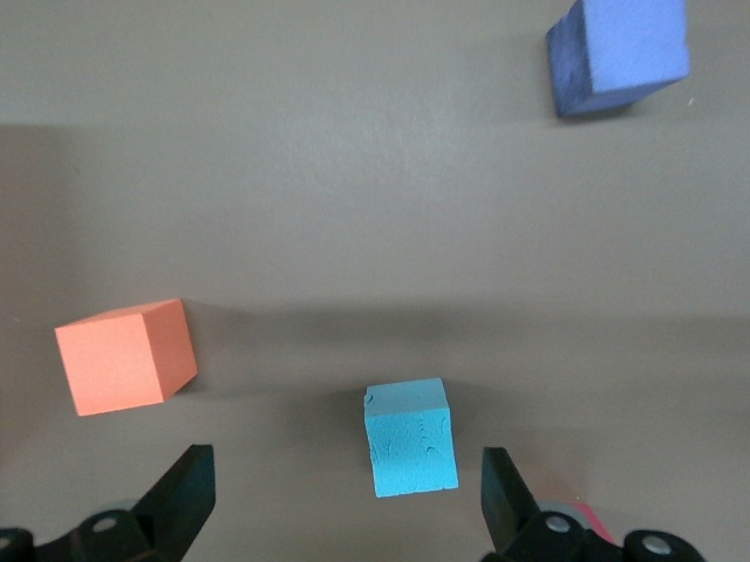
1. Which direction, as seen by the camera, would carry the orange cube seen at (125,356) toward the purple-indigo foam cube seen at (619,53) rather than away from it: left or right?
right
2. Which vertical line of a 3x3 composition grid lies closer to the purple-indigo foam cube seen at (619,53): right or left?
right
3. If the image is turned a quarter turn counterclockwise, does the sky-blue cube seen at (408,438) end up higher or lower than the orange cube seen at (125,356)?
higher
